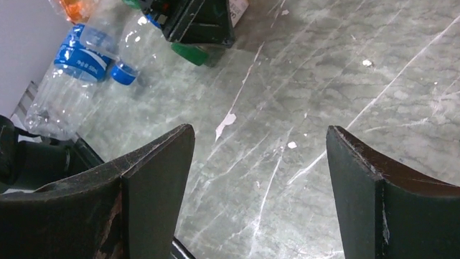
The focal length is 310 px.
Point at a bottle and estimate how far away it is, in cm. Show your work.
Location: (60, 105)
Edge pixels: (45, 135), (88, 50)
Size in pixels = sqrt((88 - 45)**2 + (135 - 50)**2) = 95 px
Actual size ~ 13.7 cm
Depth = focal length * actual size / size in pixels = 310 * 13.7 / 95 = 44.7 cm
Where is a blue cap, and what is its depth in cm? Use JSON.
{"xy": [124, 74], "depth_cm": 40.3}
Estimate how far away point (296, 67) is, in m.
0.30
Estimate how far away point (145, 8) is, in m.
0.27
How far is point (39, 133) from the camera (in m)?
0.44
